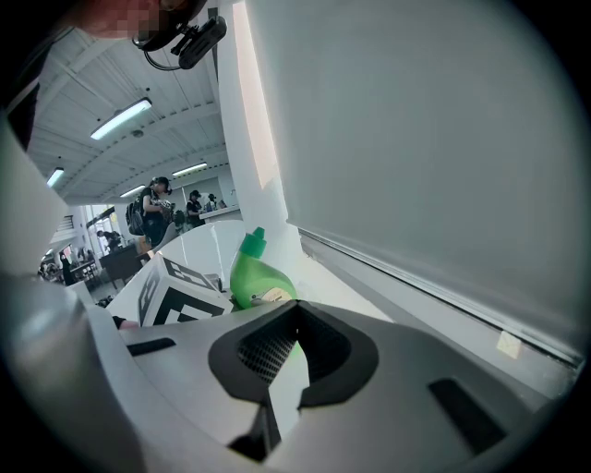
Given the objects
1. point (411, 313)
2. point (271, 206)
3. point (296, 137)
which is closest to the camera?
point (411, 313)

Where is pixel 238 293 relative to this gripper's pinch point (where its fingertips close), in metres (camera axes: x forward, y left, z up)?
(0.065, 0.071, -0.027)

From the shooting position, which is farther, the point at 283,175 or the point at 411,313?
the point at 283,175

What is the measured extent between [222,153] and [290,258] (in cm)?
425.0

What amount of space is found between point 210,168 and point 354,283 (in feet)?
14.97

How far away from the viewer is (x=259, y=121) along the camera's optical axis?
445mm

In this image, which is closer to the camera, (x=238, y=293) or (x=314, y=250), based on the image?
(x=238, y=293)

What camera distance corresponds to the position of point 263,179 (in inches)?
19.79

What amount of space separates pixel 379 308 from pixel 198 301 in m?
0.37

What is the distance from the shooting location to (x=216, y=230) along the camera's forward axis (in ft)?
3.35

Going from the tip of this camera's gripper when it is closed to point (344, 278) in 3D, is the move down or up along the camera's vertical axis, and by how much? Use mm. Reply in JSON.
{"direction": "down", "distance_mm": 91}

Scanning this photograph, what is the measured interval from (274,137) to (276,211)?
27.5cm

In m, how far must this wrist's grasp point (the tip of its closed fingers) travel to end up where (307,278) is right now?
0.42

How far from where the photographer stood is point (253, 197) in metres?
0.51

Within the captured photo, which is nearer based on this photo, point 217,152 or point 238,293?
point 238,293

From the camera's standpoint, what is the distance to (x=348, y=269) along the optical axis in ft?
1.39

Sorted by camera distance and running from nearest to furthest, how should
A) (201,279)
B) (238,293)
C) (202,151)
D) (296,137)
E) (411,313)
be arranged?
(201,279) → (238,293) → (411,313) → (296,137) → (202,151)

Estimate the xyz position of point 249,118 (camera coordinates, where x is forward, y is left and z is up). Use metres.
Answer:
(0.436, 0.182, 0.448)

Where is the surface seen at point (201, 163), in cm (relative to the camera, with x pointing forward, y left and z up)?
(331.4, 273.3, 204.8)

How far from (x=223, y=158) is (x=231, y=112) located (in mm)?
3907

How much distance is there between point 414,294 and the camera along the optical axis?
245 mm

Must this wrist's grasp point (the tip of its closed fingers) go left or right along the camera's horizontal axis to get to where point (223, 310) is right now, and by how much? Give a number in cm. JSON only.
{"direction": "left", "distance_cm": 6.5}

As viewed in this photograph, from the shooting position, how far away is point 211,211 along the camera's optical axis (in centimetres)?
138.5

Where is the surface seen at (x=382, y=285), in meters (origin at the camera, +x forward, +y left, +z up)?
(0.312, -0.219, -0.132)

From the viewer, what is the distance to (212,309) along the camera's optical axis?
109mm

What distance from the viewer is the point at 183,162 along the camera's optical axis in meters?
3.13

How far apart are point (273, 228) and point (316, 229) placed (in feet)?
0.91
